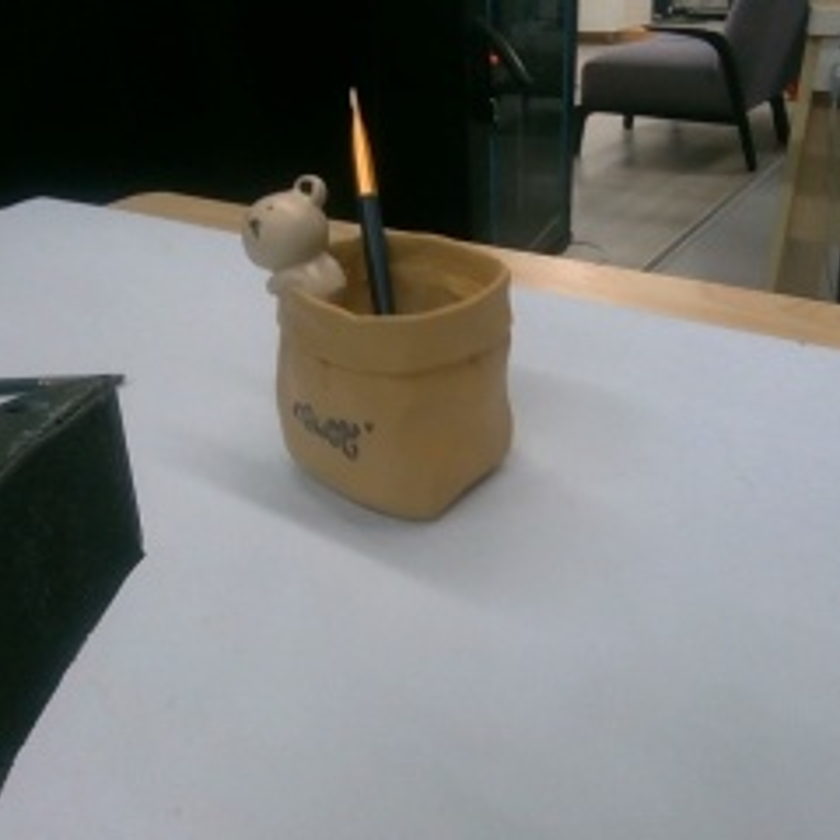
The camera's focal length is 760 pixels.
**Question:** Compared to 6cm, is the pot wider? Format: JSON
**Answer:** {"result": true}

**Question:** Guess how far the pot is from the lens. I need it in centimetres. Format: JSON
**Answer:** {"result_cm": 23.3}

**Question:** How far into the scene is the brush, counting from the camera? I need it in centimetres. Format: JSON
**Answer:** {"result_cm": 27.7}

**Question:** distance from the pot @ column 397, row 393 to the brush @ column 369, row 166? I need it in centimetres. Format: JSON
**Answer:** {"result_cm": 9.6}

